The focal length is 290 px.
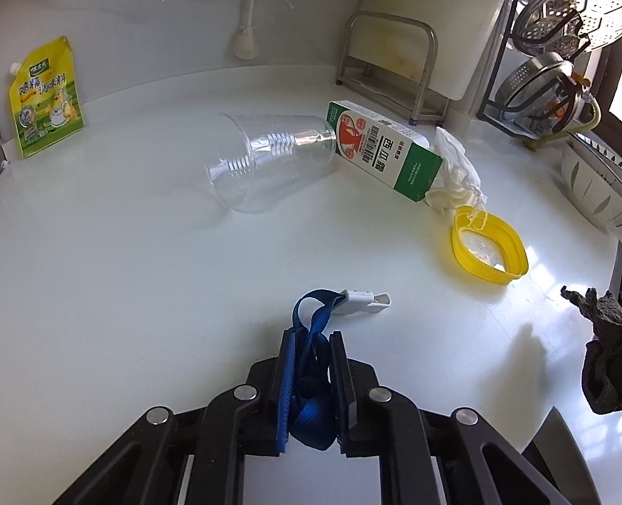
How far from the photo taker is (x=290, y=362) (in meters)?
0.095

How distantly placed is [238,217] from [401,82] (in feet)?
1.452

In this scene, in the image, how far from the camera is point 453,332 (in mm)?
154

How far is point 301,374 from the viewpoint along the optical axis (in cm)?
10.9

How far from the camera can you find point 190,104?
1.204 feet

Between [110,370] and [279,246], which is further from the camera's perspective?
[279,246]

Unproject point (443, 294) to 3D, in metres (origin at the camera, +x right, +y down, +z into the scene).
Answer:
(0.088, 0.027, 0.172)

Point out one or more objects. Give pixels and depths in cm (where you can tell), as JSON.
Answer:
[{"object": "yellow-green pouch", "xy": [44, 96]}, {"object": "yellow lid", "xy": [487, 245], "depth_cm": 21.5}, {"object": "metal stand", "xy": [386, 64], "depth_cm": 38.8}, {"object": "knotted blue strap", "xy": [309, 383], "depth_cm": 10.3}, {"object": "clear plastic cup", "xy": [265, 161]}]

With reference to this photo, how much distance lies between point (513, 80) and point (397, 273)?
1.281 feet

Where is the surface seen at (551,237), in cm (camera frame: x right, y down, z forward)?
(28.6, -2.2, 24.9)

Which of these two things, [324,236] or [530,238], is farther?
[530,238]

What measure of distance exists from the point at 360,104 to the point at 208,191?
0.332 metres

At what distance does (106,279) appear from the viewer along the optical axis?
149 mm

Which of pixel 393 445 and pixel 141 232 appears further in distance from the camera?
pixel 141 232

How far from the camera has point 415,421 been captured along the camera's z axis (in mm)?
62

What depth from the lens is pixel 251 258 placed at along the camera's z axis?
175 millimetres

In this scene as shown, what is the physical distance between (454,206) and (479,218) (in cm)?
2.3

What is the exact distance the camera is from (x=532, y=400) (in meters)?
0.122
